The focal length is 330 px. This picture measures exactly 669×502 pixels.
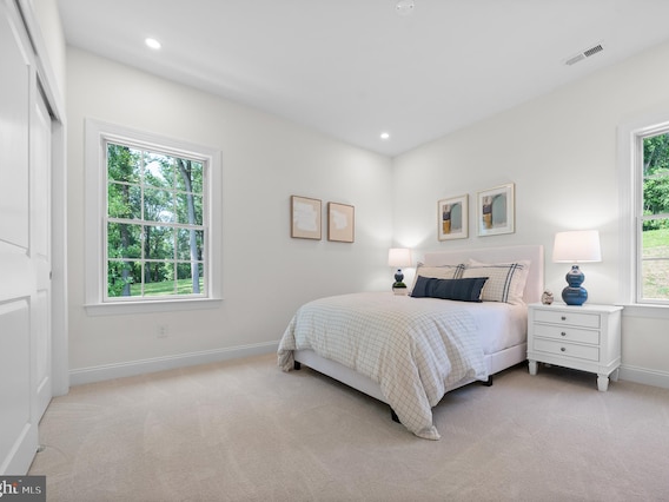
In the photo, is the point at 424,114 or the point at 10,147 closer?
the point at 10,147

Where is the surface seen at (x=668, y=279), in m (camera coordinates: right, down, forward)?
(2.78, 0.24, 2.65)

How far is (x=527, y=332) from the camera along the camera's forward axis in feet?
9.90

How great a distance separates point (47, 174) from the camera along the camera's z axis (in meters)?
2.31

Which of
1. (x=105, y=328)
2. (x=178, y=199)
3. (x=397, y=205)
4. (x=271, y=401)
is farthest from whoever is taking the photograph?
(x=397, y=205)

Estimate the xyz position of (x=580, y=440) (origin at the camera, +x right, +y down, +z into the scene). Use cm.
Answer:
(135, 104, 176)

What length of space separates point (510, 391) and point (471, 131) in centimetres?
305

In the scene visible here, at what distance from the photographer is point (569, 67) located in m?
2.91

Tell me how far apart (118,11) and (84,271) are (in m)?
2.00

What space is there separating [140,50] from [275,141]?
150 centimetres

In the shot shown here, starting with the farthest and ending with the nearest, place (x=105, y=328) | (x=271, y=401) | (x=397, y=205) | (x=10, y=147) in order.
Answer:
(x=397, y=205) → (x=105, y=328) → (x=271, y=401) → (x=10, y=147)

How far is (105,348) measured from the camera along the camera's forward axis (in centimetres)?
283

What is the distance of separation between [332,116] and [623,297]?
3.42 m

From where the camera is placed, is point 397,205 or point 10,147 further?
point 397,205

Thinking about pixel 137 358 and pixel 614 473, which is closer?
pixel 614 473

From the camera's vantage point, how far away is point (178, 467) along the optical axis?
159 centimetres

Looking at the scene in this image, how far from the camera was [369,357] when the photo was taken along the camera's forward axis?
7.01ft

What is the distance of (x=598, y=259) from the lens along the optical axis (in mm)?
2675

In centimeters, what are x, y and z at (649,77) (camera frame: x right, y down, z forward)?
(263, -145, 266)

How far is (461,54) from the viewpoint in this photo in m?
2.75

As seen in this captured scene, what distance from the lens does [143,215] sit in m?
3.15

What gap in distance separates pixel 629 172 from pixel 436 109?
6.31ft

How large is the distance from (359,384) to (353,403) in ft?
0.46
